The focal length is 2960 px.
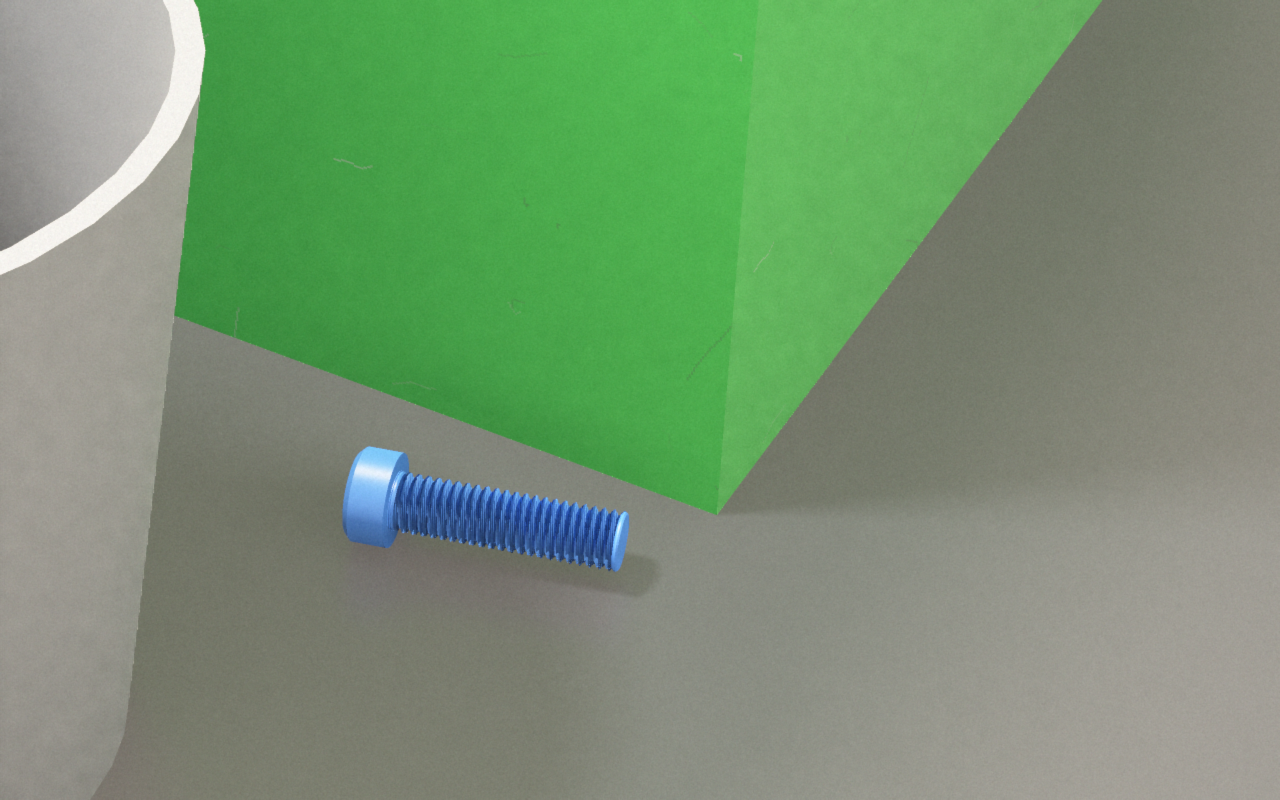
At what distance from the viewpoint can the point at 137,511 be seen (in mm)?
322

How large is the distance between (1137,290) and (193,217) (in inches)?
5.37

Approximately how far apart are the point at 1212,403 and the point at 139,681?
15.3 cm

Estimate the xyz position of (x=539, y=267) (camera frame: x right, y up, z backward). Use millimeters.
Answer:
(-13, 17, -379)

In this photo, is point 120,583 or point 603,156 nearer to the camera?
point 120,583

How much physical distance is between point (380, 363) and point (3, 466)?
117 mm

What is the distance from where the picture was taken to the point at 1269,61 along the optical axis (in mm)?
481

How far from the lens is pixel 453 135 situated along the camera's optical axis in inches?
14.67

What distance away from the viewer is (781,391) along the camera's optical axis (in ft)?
1.305

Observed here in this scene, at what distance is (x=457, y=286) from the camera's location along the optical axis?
1.271ft

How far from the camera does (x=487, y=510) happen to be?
0.374 meters

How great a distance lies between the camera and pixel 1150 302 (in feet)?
1.408

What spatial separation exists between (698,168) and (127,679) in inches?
3.58

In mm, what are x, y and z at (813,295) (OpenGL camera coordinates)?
(23, 14, -397)

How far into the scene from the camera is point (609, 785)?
13.82 inches

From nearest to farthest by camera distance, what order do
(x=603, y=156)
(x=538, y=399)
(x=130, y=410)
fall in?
(x=130, y=410) → (x=603, y=156) → (x=538, y=399)

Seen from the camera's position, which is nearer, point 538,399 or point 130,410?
point 130,410

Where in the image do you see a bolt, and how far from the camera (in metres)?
[473,515], 0.374 metres
